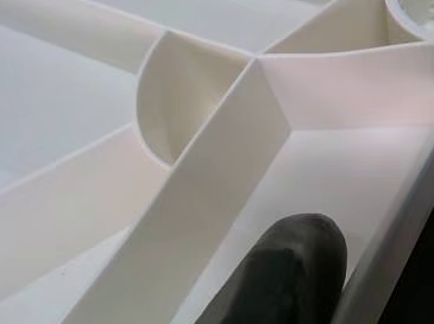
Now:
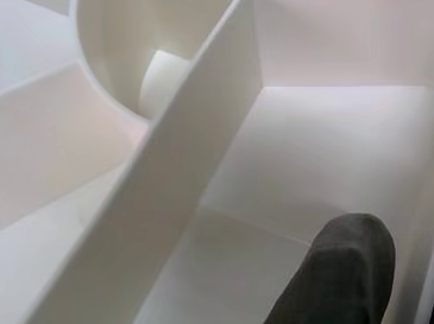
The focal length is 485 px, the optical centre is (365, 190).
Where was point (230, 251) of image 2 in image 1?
hidden
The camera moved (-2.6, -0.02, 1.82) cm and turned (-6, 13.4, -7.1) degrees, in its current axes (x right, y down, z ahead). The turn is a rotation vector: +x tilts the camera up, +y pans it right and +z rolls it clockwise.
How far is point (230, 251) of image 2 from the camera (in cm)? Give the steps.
Same point in image 1: hidden, so can't triangulate
Depth by eye ≈ 12.7 cm
